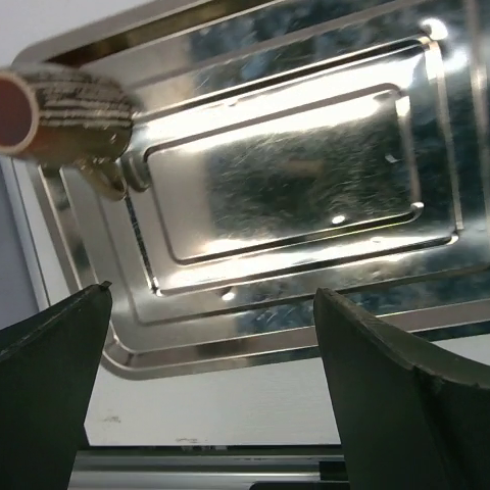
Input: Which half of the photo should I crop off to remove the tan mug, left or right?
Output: left
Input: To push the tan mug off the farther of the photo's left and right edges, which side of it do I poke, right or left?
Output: left
